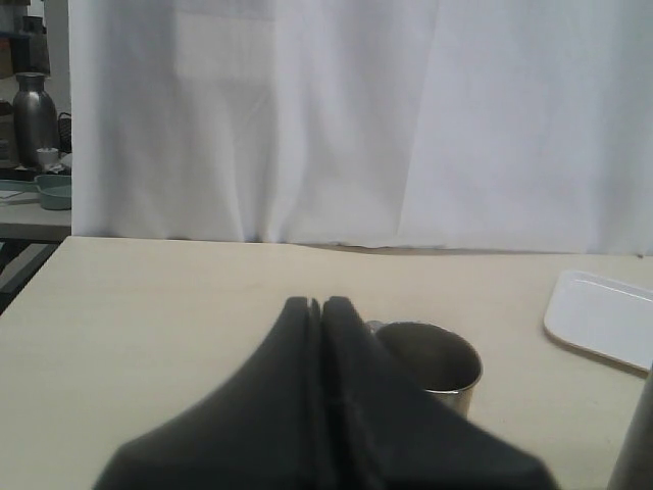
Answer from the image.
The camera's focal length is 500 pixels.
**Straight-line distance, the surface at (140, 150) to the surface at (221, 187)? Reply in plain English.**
I get 4.5 inches.

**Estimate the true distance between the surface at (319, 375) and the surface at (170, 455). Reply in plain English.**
approx 2.0 inches

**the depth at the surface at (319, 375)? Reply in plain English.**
4.0 inches from the camera.

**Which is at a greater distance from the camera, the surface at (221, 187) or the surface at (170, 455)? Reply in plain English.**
I'd go with the surface at (221, 187).

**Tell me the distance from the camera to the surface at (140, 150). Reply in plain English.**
Roughly 26.2 inches from the viewpoint.

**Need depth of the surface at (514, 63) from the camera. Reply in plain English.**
Looks like 25.8 inches.

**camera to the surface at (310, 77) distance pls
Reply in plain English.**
25.2 inches from the camera.

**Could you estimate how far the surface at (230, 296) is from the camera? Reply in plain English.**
22.9 inches or so.

